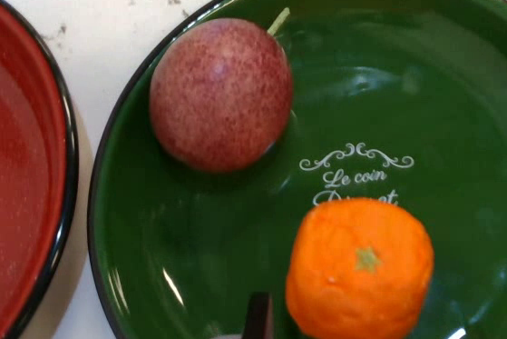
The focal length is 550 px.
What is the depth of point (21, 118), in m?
0.277
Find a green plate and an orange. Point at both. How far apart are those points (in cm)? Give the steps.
Green plate: pixel (436, 98), depth: about 26.5 cm
Orange: pixel (361, 261), depth: about 20.0 cm
Offset across the image: about 8.5 cm
Depth offset = 26.5 - 20.0 = 6.5 cm
Distance = sqrt(offset across the image^2 + depth offset^2) = sqrt(8.5^2 + 6.5^2) = 10.7 cm
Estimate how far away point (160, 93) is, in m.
0.226
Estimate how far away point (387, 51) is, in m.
0.272
